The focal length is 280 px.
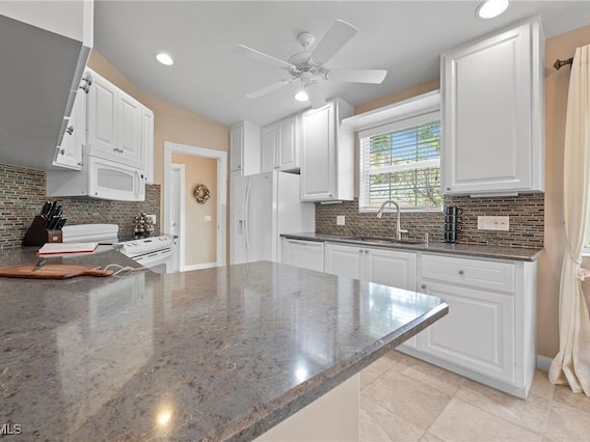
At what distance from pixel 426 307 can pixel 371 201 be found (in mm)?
2617

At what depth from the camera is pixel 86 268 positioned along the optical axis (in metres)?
1.09

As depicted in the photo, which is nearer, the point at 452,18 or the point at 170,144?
the point at 452,18

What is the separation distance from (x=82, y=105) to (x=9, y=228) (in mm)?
1112

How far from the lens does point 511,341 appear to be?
1.80m

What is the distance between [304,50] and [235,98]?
1227mm

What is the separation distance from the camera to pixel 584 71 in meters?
1.90

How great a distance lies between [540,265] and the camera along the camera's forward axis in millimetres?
2136

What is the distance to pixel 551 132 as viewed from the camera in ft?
6.89

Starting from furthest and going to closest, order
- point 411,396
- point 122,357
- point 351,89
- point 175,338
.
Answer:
point 351,89, point 411,396, point 175,338, point 122,357

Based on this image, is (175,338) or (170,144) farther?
(170,144)

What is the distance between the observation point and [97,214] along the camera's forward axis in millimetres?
2846

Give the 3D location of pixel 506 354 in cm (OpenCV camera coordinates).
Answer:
(131, 83, 182)

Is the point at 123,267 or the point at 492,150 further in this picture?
the point at 492,150

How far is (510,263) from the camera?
1797 mm

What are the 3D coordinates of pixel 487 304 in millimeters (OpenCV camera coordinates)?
(1239, 541, 1878)

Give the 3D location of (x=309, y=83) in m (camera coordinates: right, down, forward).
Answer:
(0.10, -1.05, 2.15)

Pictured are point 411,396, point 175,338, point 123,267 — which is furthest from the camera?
point 411,396

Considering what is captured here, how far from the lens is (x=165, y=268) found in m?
3.06

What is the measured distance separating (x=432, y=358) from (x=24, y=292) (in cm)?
244

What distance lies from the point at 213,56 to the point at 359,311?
274 centimetres

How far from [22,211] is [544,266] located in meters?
4.01

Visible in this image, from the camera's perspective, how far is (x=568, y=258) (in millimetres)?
1924
